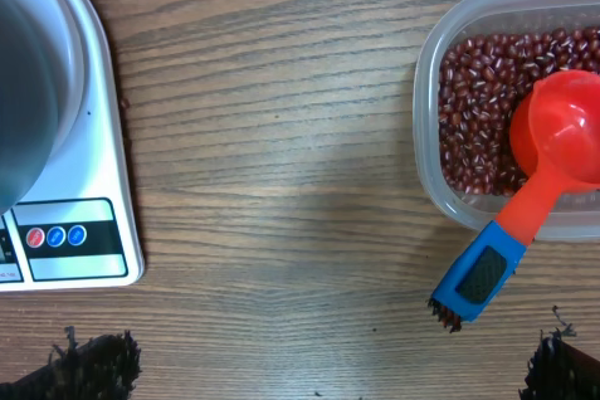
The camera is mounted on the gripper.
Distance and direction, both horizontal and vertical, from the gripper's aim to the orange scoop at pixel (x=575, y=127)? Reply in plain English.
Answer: Translate 13.0 cm to the right and 1.9 cm up.
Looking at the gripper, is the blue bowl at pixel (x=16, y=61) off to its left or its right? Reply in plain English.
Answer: I'm going with left.
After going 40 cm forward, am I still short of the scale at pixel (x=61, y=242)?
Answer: no
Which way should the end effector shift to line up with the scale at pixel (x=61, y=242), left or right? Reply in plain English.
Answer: From what I can see, left.
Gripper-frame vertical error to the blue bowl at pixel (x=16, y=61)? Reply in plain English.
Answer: The gripper's vertical error to the blue bowl at pixel (x=16, y=61), expressed in its own frame, is 5.6 cm up.
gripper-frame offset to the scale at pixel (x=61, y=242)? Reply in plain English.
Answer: In the end effector's own frame, reaching the scale at pixel (x=61, y=242) takes a move of 18.1 cm to the left, 5.9 cm down and 15.9 cm forward.
